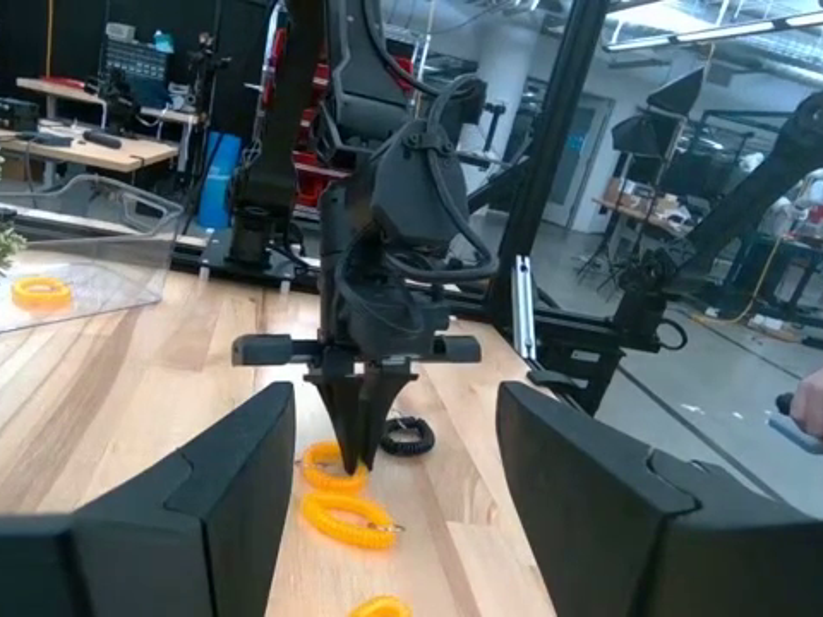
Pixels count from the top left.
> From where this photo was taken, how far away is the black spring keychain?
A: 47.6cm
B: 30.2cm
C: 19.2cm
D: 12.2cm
A
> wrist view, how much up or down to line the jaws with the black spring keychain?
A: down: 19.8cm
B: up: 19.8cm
A
